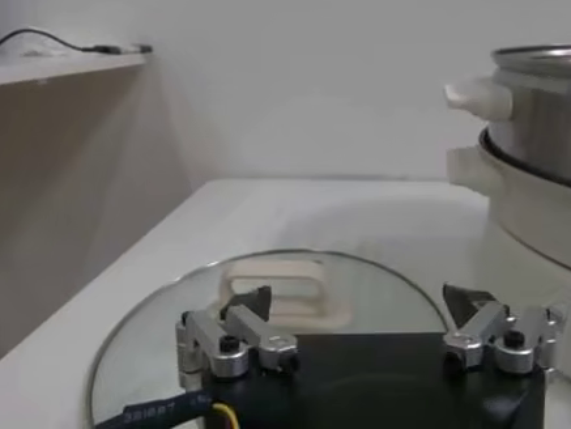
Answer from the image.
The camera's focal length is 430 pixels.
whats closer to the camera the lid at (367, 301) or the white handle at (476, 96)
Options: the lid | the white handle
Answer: the white handle
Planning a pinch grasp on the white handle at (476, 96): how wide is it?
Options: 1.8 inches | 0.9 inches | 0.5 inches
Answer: 1.8 inches
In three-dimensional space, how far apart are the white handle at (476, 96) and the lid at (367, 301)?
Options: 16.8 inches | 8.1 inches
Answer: 8.1 inches
